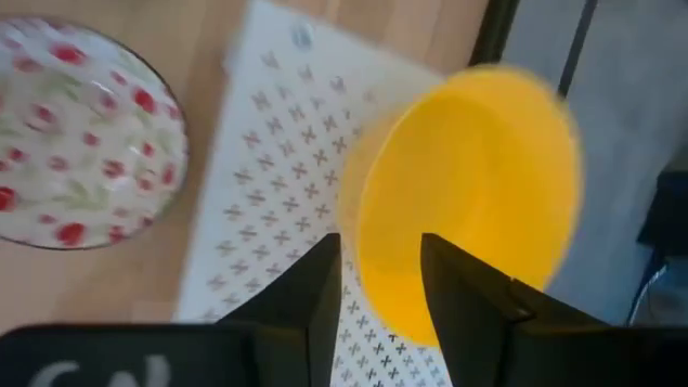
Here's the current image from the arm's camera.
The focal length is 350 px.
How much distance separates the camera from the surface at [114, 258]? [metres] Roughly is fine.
0.23 metres.

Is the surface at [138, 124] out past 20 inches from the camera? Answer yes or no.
No.

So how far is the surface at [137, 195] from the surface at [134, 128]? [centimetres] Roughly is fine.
4 centimetres.

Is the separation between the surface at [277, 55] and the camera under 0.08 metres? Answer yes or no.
No.

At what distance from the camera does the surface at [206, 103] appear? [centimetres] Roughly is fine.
23 centimetres.

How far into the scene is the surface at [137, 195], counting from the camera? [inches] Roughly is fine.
8 inches.

